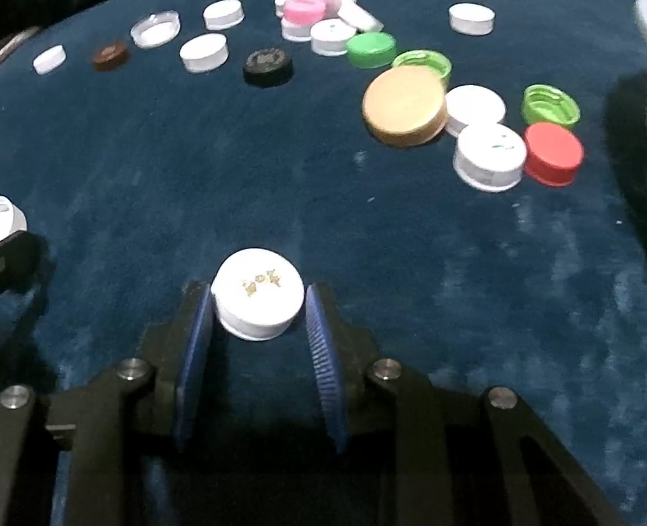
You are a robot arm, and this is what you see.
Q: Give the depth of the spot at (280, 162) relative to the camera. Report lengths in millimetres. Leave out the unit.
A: 168
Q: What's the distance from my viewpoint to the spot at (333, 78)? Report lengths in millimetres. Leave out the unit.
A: 199
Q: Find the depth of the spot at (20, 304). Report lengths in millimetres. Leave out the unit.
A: 138
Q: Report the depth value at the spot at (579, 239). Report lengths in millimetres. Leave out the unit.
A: 132
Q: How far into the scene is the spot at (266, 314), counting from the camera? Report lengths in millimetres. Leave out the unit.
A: 114
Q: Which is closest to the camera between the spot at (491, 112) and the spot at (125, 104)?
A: spot at (491, 112)
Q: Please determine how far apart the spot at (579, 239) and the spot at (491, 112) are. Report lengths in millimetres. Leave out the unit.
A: 70
